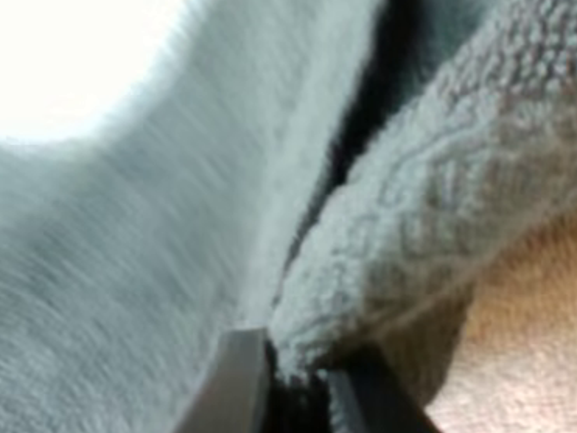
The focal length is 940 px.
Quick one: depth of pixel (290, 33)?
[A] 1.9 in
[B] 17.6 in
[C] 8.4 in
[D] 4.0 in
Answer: [C]
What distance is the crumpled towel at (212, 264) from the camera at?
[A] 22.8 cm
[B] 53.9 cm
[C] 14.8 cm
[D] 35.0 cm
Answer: [A]
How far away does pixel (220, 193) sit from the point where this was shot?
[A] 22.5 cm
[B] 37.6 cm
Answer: [A]
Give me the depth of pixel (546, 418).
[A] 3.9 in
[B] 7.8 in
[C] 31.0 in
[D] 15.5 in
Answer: [B]
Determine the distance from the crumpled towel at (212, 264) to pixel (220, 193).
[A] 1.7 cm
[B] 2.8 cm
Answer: [A]
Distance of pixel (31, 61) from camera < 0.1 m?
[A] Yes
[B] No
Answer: [B]
